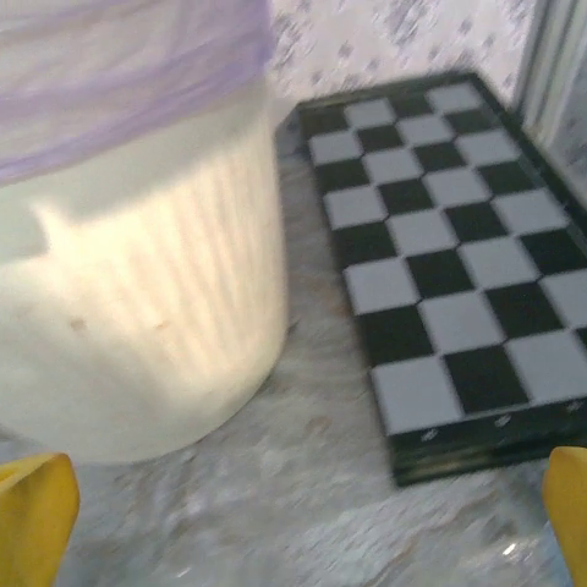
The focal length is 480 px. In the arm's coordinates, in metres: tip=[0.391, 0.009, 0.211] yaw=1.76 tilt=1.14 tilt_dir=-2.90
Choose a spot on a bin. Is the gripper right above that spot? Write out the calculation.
Bin: at (95, 281)
Where the gripper would land: below the picture
Gap right in the picture ≈ -0.076 m
Gap up in the picture ≈ 0.077 m
Picture right, in the arm's axes = (cos(yaw), sin(yaw)) = (cos(1.76), sin(1.76)) = (-0.188, 0.982)
Picture up, in the arm's axes = (-sin(yaw), cos(yaw)) = (-0.982, -0.188)
Move = gap right × picture right + gap up × picture up = -0.076 × (-0.188, 0.982) + 0.077 × (-0.982, -0.188) = (-0.061, -0.089) m
New position = tip + move = (0.391, 0.009) + (-0.061, -0.089) = (0.330, -0.080) m
Length of the move = √((-0.061)² + (-0.089)²) = 0.108 m
Lined up (within 0.02 m)? 0.108 ≥ 0.02, so no
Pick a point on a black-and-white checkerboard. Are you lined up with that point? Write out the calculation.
Black-and-white checkerboard: at (488, 269)
Where the gripper would land: below the picture
Gap right in the picture ≈ 0.102 m
Gap up in the picture ≈ 0.179 m
Picture right, in the arm's axes = (cos(yaw), sin(yaw)) = (cos(1.76), sin(1.76)) = (-0.188, 0.982)
Picture up, in the arm's axes = (-sin(yaw), cos(yaw)) = (-0.982, -0.188)
Move = gap right × picture right + gap up × picture up = 0.102 × (-0.188, 0.982) + 0.179 × (-0.982, -0.188) = (-0.195, 0.067) m
New position = tip + move = (0.391, 0.009) + (-0.195, 0.067) = (0.196, 0.076) m
Length of the move = √((-0.195)² + 0.067²) = 0.206 m
Lined up (within 0.02 m)? 0.206 ≥ 0.02, so no
